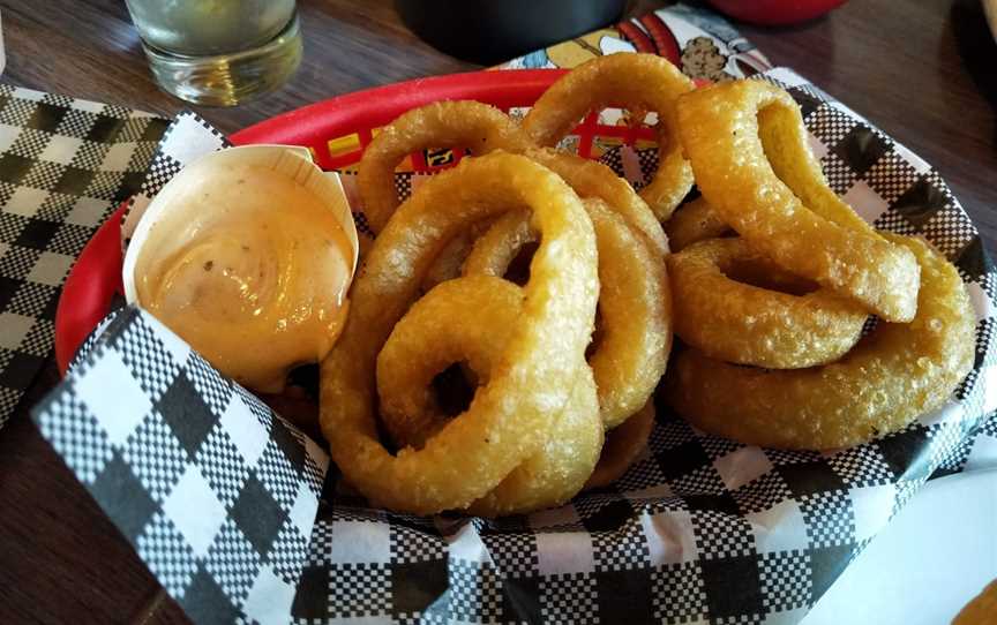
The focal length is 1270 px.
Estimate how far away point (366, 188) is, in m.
0.360
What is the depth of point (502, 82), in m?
0.386
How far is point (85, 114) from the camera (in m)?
0.422
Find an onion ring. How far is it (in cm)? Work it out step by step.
Location: (521, 362)
Endpoints: (392, 507), (538, 165)
Span in pixels = sqrt((538 - 392)^2 + (507 - 165)^2) = 372 px
True span: about 8.7 cm
Depth = focal length * true span / span in pixels = 1270 * 8.7 / 372 = 29.7 cm
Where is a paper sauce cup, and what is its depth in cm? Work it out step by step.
Location: (264, 256)
Endpoints: (232, 148), (274, 390)
Span in pixels = sqrt((274 - 232)^2 + (390 - 148)^2) = 246 px
True span: about 6.4 cm
Depth = focal length * true span / span in pixels = 1270 * 6.4 / 246 = 33.0 cm
